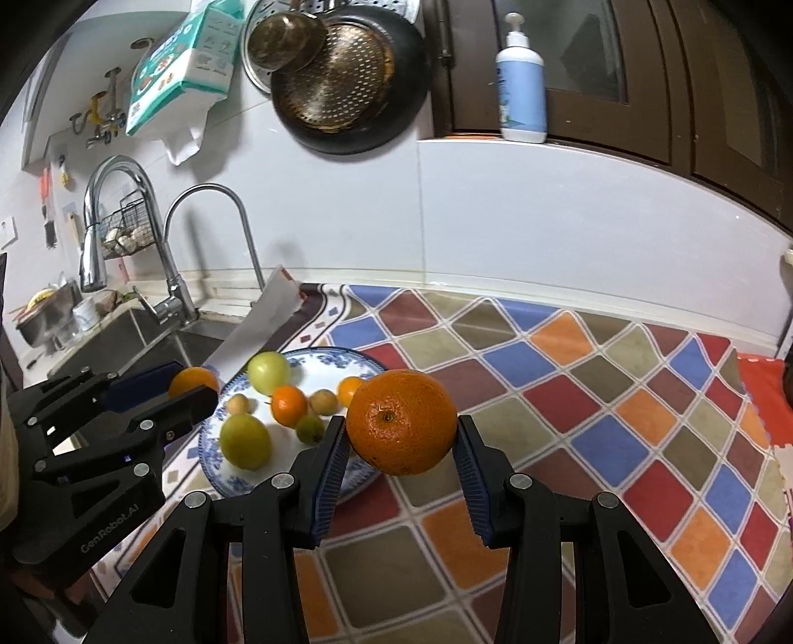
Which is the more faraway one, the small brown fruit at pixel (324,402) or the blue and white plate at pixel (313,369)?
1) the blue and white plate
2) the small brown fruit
1)
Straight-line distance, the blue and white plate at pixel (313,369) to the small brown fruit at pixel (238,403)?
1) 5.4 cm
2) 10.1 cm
2)
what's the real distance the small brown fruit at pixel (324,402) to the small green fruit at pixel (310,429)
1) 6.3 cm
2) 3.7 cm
2)
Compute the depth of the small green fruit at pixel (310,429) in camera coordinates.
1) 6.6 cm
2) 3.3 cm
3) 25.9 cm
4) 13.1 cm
3)
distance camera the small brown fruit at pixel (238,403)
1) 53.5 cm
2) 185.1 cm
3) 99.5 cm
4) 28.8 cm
4)
